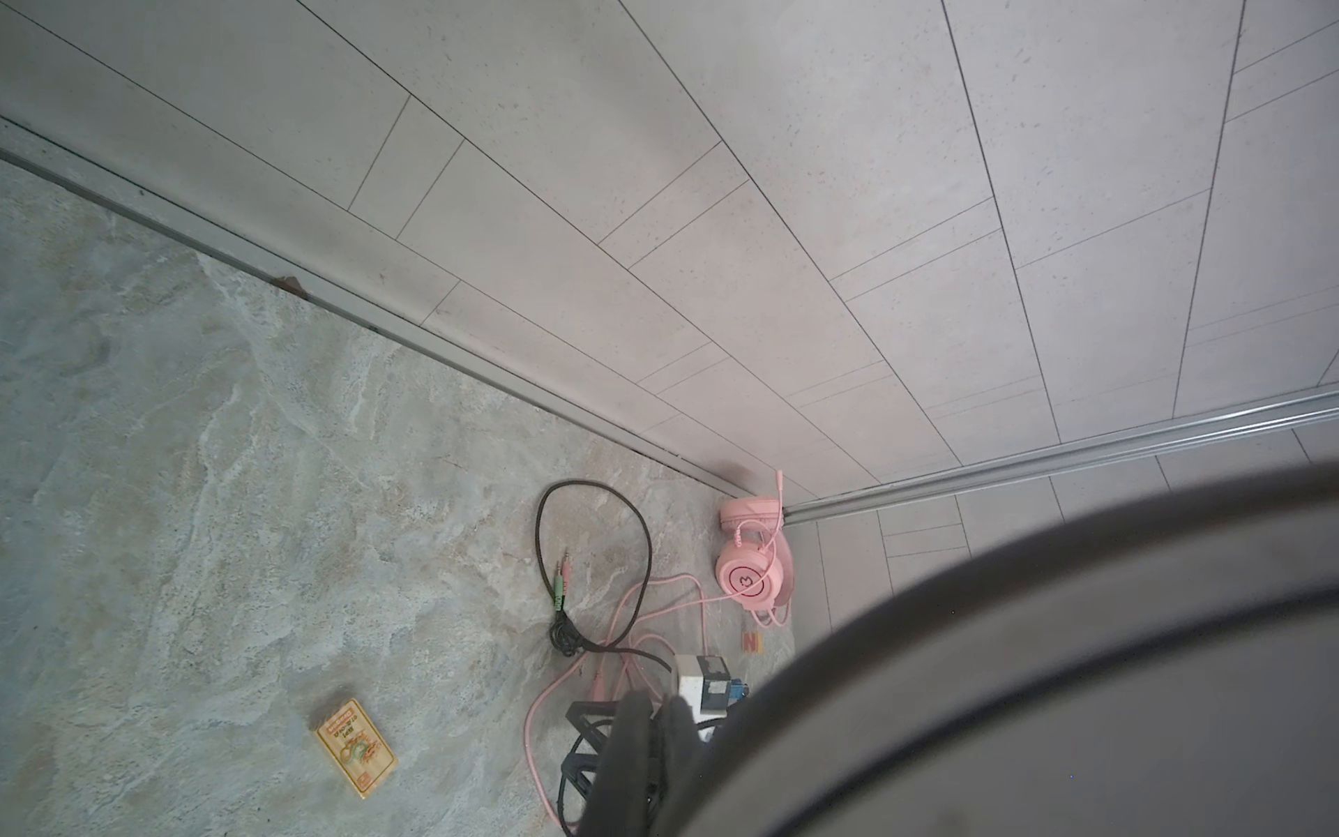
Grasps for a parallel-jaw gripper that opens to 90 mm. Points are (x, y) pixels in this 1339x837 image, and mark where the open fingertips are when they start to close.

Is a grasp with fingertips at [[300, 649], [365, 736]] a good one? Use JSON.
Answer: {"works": false, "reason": "finger_hits_object"}

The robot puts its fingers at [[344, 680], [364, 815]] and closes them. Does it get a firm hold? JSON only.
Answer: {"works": true}

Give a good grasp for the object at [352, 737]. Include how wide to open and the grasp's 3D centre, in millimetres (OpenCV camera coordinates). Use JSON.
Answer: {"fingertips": [[319, 781], [384, 716]], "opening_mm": 51, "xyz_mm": [-216, 207, 344]}

